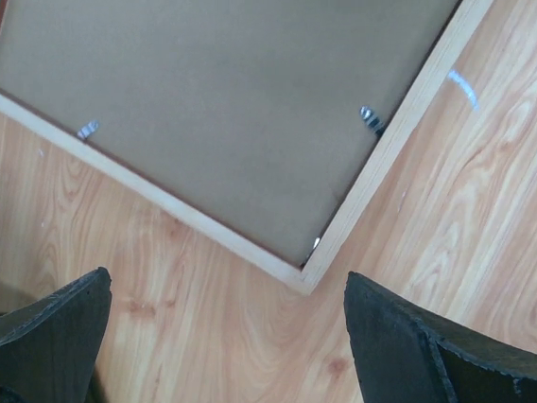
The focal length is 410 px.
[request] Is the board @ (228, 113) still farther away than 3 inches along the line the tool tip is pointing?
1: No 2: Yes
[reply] 2: Yes
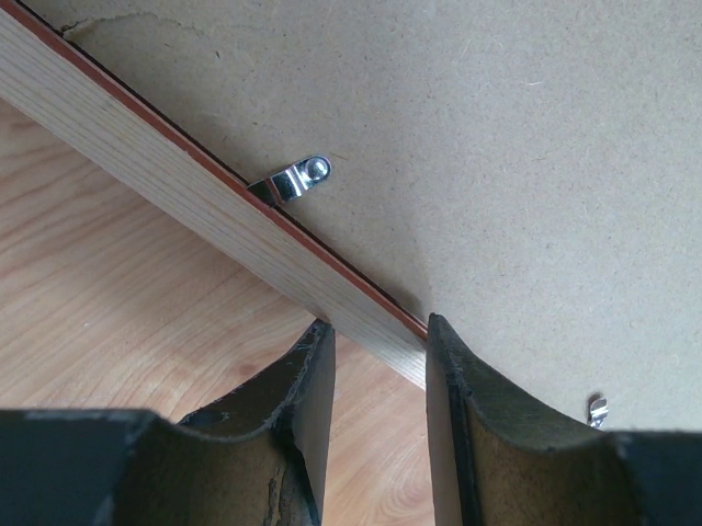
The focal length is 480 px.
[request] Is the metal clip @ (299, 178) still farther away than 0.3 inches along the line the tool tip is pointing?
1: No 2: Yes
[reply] 2: Yes
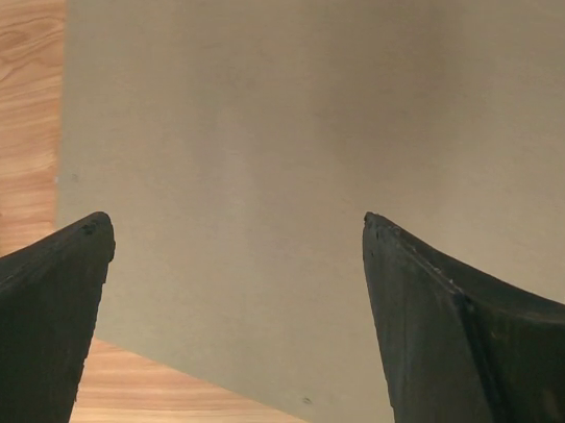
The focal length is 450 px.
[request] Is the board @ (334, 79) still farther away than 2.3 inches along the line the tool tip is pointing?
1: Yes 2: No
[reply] 1: Yes
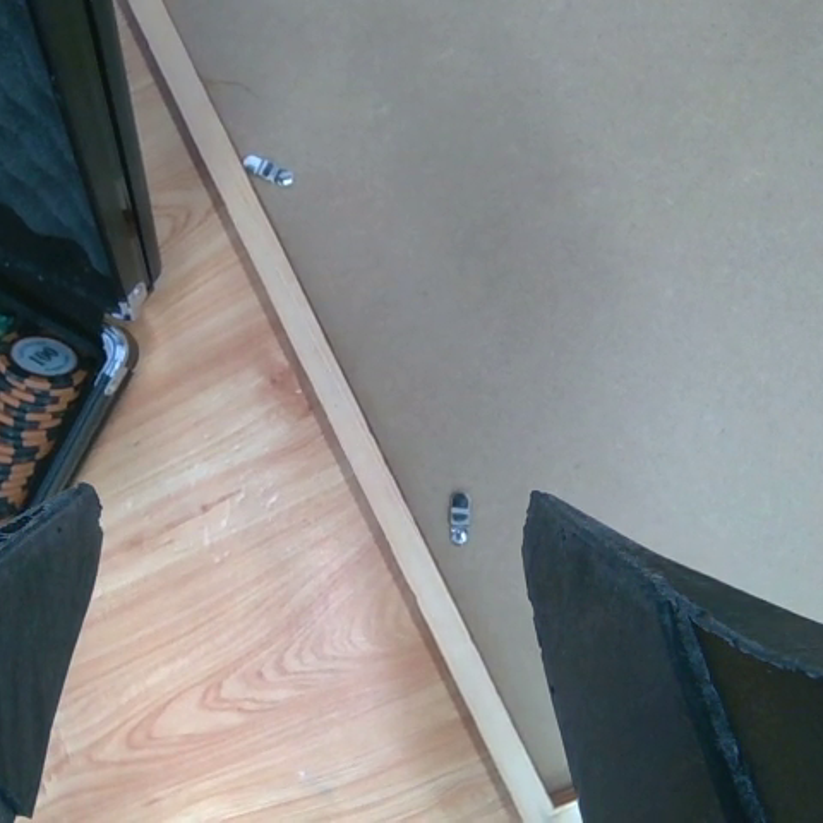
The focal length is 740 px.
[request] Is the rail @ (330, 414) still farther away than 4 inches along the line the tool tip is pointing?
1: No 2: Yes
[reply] 2: Yes
